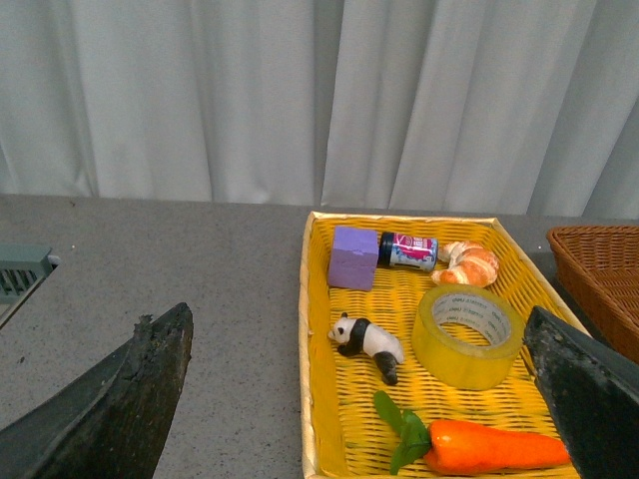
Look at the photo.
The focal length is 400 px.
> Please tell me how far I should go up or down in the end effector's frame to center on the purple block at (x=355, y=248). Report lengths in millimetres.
The gripper's vertical error to the purple block at (x=355, y=248), expressed in its own frame, is 186 millimeters down.
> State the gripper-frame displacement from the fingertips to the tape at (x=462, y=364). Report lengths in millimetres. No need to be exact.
Go 133 millimeters to the right, 232 millimeters down and 202 millimeters forward.
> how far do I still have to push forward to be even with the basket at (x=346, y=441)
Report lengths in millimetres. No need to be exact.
About 138 millimeters, forward only.
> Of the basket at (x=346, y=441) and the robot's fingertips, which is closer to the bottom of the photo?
The basket at (x=346, y=441) is nearer the bottom of the photo than the robot's fingertips.
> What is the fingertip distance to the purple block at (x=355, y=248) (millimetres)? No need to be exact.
Roughly 399 millimeters.
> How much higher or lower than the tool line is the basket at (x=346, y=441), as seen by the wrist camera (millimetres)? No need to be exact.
Roughly 258 millimeters down.
